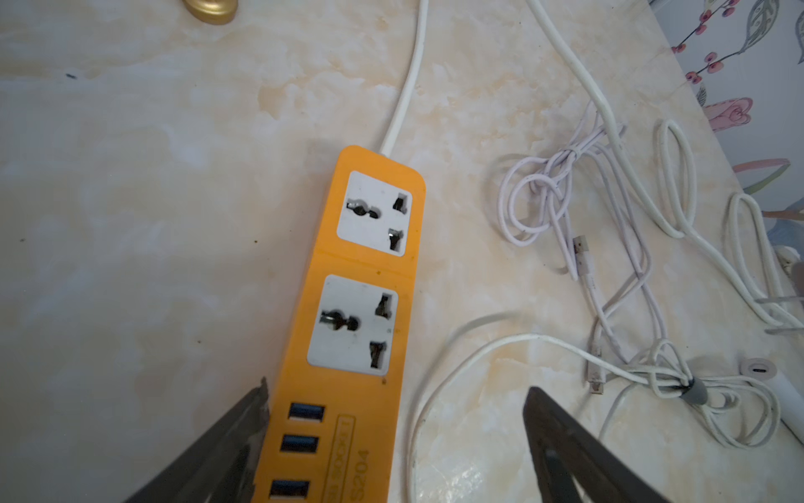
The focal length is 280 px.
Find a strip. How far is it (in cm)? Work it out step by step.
Position in the image: (365, 265)
Endpoints: (292, 322), (408, 337)
Apparent span = sqrt((408 - 292)^2 + (337 - 322)^2) = 117 px
Real span ≈ 4.6 cm
Depth = focal length * real span / apparent span = 280 * 4.6 / 117 = 11.0 cm
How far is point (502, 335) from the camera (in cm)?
18.2
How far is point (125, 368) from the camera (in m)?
0.11
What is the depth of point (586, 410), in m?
0.19
